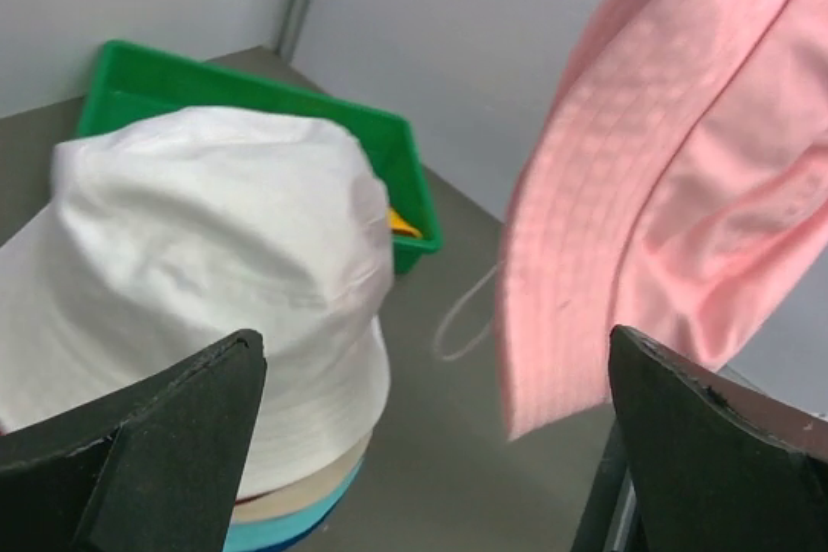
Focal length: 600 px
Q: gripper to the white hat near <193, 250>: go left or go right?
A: left
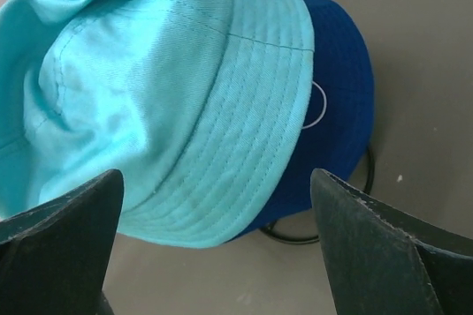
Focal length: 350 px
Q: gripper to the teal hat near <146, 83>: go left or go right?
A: left
